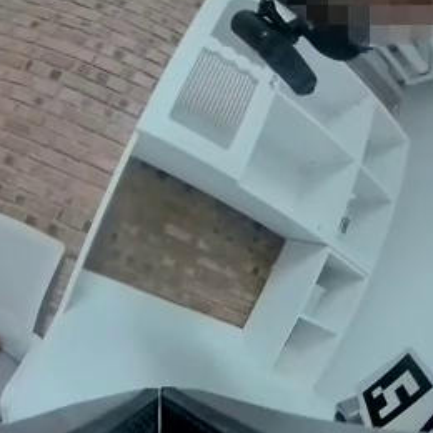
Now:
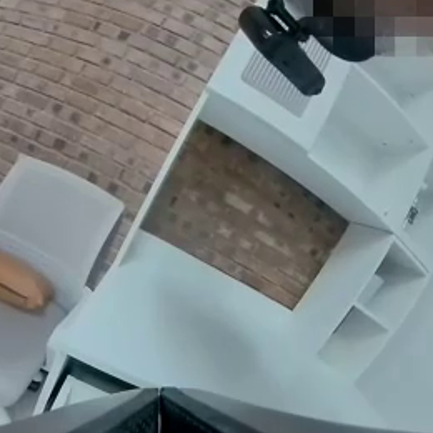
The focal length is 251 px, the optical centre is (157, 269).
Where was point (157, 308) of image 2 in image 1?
[107, 352]
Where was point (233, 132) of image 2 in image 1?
[166, 166]
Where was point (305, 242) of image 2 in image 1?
[246, 262]
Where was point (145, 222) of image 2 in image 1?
[88, 261]
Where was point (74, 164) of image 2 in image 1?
[10, 207]
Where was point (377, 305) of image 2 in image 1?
[322, 313]
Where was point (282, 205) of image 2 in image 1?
[220, 230]
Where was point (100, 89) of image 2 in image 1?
[33, 129]
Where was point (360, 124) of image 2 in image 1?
[287, 146]
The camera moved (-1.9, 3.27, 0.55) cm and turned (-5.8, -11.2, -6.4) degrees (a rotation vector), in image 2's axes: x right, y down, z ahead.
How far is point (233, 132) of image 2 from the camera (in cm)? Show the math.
In image 1: (166, 166)
Lens distortion: too large to triangulate
Depth: about 70.5 cm
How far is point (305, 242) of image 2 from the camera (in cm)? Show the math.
In image 1: (246, 262)
Lens distortion: too large to triangulate
Depth: about 92.6 cm
